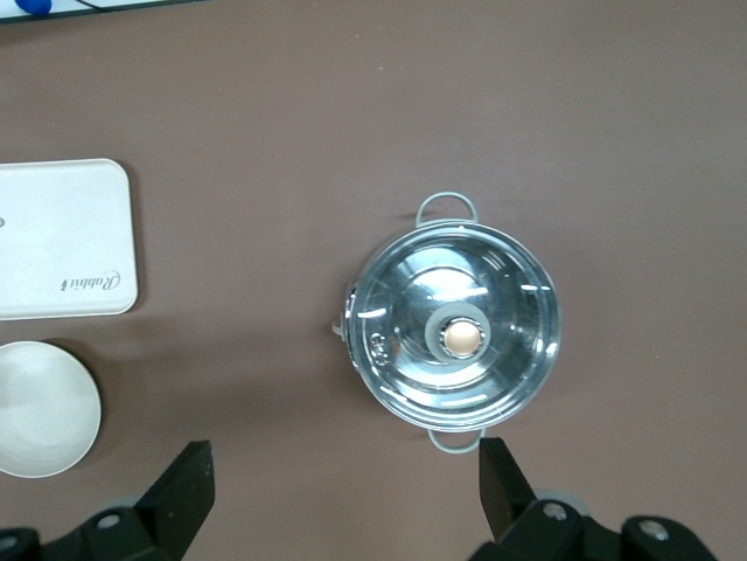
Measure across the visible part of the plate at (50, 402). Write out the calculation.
True span: about 19.0 cm
Edge pixels: (50, 345), (50, 475)
Span in pixels = 475 - 345 = 130 px
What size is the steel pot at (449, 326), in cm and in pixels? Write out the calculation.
True span: about 24.6 cm
Edge pixels: (376, 254), (530, 398)
Span in pixels = sqrt((530 - 376)^2 + (398 - 254)^2) = 211 px
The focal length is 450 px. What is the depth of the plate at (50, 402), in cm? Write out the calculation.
Distance from the camera = focal length * true span / span in pixels = 450 * 19.0 / 130 = 65.8 cm
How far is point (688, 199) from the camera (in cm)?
63.2
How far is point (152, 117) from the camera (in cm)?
63.1
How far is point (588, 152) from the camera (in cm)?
62.9
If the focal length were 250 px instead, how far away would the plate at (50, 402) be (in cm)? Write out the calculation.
Distance from the camera = focal length * true span / span in pixels = 250 * 19.0 / 130 = 36.5 cm
